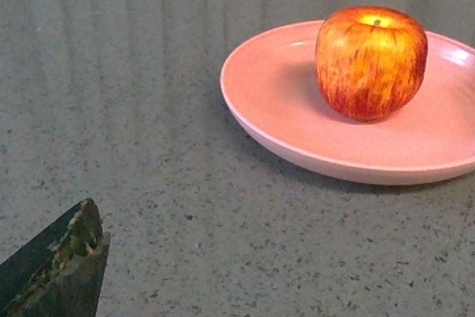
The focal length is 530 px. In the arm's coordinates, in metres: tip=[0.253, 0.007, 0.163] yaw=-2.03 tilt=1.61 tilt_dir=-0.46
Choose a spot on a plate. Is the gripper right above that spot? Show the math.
Plate: pixel (463, 129)
Spot straight below the gripper: below the image
Offset right in the image: about 0.120 m
Offset up in the image: about 0.203 m
Image right, in the arm's axes = (cos(yaw), sin(yaw)) = (cos(-2.03), sin(-2.03)) = (-0.443, -0.896)
Image up, in the arm's axes = (-sin(yaw), cos(yaw)) = (0.896, -0.443)
Move = offset right * image right + offset up * image up = 0.120 * (-0.443, -0.896) + 0.203 * (0.896, -0.443) = (0.129, -0.197) m
Target = tip + move = (0.253, 0.007) + (0.129, -0.197) = (0.382, -0.190) m
Distance to move = sqrt(0.129^2 + (-0.197)^2) = 0.235 m
Lined up (within 0.02 m)? 0.235 >= 0.02, so no
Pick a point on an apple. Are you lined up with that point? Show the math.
Apple: pixel (371, 63)
Spot straight below the gripper: below the image
Offset right in the image: about 0.054 m
Offset up in the image: about 0.196 m
Image right, in the arm's axes = (cos(yaw), sin(yaw)) = (cos(-2.03), sin(-2.03)) = (-0.443, -0.896)
Image up, in the arm's axes = (-sin(yaw), cos(yaw)) = (0.896, -0.443)
Move = offset right * image right + offset up * image up = 0.054 * (-0.443, -0.896) + 0.196 * (0.896, -0.443) = (0.152, -0.135) m
Target = tip + move = (0.253, 0.007) + (0.152, -0.135) = (0.405, -0.128) m
Distance to move = sqrt(0.152^2 + (-0.135)^2) = 0.203 m
Lined up (within 0.02 m)? 0.203 >= 0.02, so no
